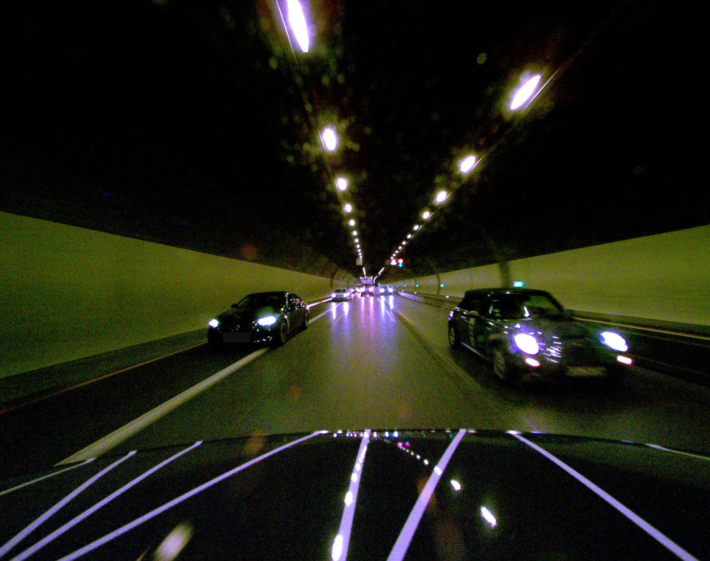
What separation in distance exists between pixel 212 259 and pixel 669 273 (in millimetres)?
16849

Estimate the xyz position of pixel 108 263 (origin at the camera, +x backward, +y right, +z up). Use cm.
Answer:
(-764, -634, 42)

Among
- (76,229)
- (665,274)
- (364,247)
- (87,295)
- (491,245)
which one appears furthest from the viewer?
(364,247)

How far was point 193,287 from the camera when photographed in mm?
11121

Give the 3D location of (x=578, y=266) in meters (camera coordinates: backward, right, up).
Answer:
(-12.99, 10.75, 0.68)

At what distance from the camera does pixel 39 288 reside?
6.14m

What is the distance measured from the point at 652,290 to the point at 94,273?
674 inches

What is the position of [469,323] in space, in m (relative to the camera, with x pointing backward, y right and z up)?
(-5.86, 2.45, -0.91)

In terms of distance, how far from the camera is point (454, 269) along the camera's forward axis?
31943 millimetres

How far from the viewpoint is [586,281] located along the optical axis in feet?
41.3

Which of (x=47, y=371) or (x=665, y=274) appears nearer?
(x=47, y=371)

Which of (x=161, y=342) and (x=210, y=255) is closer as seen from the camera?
(x=161, y=342)

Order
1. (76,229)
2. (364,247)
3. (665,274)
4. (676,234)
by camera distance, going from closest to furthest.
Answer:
(76,229) < (676,234) < (665,274) < (364,247)

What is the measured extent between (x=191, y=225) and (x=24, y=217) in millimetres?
4587

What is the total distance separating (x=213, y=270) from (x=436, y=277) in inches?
1366

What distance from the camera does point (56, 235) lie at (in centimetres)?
636

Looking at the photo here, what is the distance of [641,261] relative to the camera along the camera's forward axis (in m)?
9.83

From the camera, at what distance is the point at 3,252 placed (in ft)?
18.2

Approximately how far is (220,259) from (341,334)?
6.84 metres

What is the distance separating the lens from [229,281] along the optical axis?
13879mm

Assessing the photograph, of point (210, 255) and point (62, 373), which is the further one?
point (210, 255)

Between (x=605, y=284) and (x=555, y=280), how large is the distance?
3230 mm

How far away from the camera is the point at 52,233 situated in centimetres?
628
